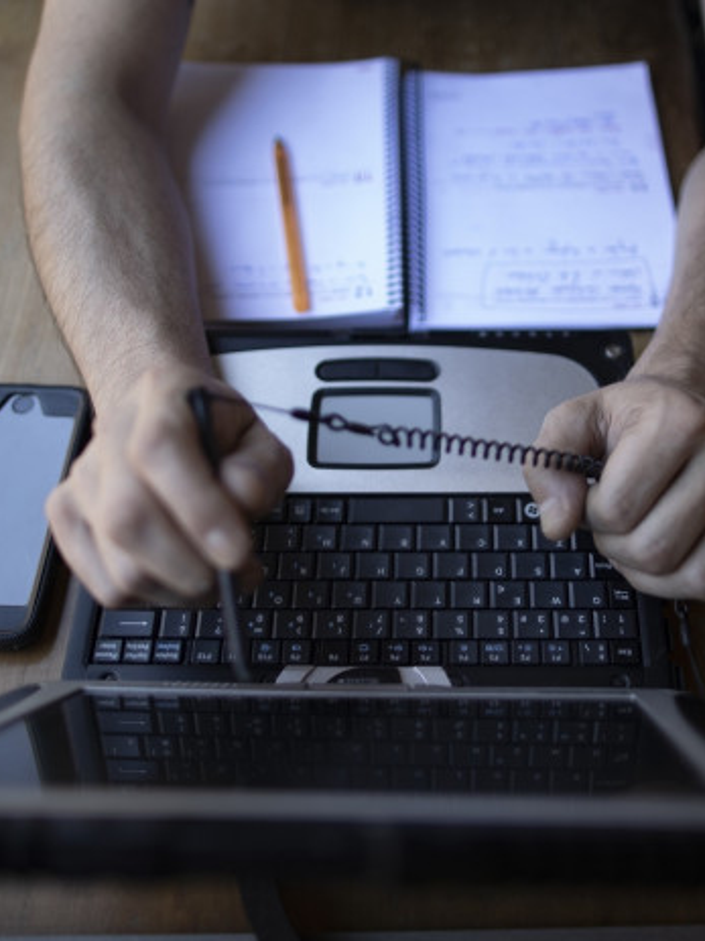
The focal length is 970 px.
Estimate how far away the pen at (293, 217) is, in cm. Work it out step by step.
Opposite edges: (278, 137), (304, 315)
Actual span parallel to the image plane ≈ 15.4 cm
Span in pixels = √((304 - 278)² + (315 - 137)²) = 180 px
Distance from the camera = focal length × actual span / span in pixels = 970 × 15.4 / 180 = 83.0 cm
